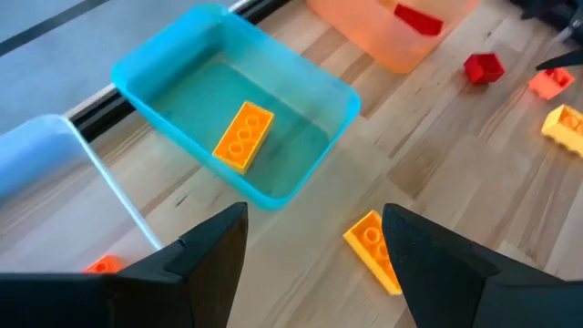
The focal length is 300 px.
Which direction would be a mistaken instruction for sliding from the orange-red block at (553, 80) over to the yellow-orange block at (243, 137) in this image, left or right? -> Right.
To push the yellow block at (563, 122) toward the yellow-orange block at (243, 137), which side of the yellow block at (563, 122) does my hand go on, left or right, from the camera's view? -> Right.
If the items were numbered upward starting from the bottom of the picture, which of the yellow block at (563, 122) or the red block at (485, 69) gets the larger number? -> The red block.
